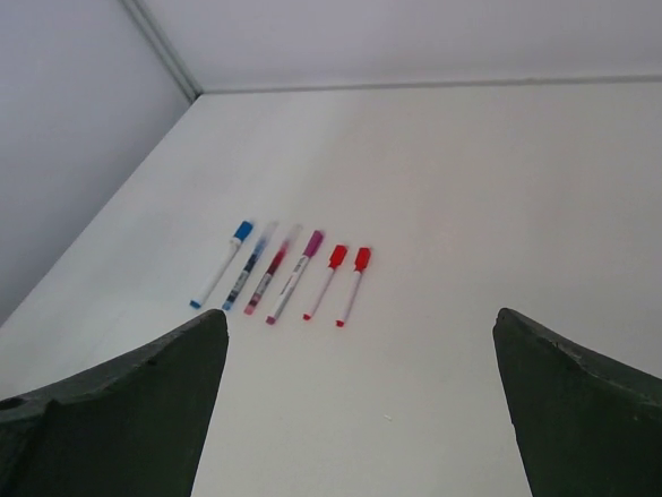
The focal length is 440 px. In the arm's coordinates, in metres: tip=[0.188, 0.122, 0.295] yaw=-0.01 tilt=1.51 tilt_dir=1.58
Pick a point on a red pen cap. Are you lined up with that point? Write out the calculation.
Red pen cap: at (366, 253)
Where the gripper would land if lowered straight down: (458, 471)
Offset right in the image ≈ -0.082 m
Offset up in the image ≈ 0.254 m
Image right, in the arm's axes = (cos(yaw), sin(yaw)) = (cos(-0.01), sin(-0.01)) = (1.000, -0.010)
Image up, in the arm's axes = (-sin(yaw), cos(yaw)) = (0.010, 1.000)
Move = offset right × image right + offset up × image up = -0.082 × (1.000, -0.010) + 0.254 × (0.010, 1.000) = (-0.079, 0.255) m
New position = tip + move = (0.188, 0.122) + (-0.079, 0.255) = (0.109, 0.377) m
Distance to move = √((-0.079)² + 0.255²) = 0.267 m
Lined up (within 0.02 m)? 0.267 ≥ 0.02, so no
